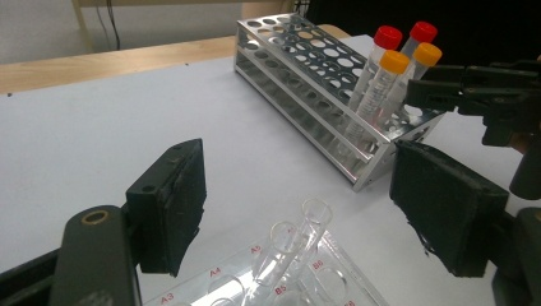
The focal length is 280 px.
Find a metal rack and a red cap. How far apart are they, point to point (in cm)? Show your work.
Metal rack: pixel (299, 66), depth ≈ 29.0 cm
Red cap: pixel (388, 37), depth ≈ 22.7 cm
Gap across the image ≈ 6.8 cm
Depth gap = 29.0 - 22.7 = 6.3 cm
Distance = √(gap across the image² + depth gap²) = √(6.8² + 6.3²) = 9.3 cm
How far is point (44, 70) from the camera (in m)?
0.364
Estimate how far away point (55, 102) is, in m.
0.299
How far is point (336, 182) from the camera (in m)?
0.286
